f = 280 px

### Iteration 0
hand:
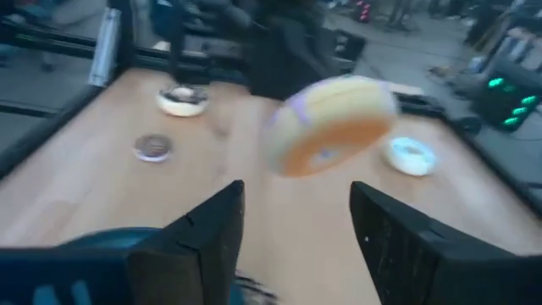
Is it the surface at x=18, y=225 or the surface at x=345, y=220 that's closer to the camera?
the surface at x=18, y=225

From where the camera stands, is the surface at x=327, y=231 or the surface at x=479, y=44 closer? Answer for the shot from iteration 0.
the surface at x=327, y=231

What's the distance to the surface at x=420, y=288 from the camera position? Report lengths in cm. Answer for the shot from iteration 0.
6.3 centimetres


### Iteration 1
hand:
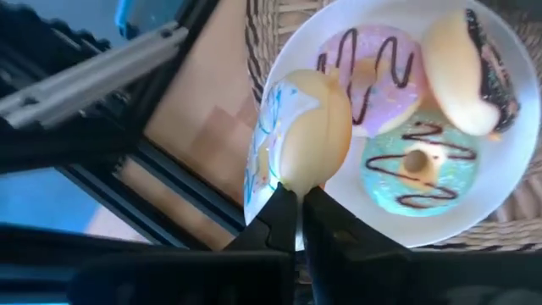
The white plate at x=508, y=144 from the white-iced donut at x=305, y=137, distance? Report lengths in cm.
19.0 centimetres

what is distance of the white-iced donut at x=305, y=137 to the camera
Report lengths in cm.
9.5 centimetres

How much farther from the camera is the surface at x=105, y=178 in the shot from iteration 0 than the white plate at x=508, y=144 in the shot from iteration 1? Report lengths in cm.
13.5 centimetres

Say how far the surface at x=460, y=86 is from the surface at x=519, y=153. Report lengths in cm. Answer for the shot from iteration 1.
8.6 centimetres

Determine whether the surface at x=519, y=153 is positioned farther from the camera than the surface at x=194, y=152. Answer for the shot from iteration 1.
nope

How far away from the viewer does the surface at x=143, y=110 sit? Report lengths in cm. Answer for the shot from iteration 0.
46.8 centimetres

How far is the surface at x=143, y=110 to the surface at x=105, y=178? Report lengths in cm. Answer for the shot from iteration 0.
17.2 centimetres

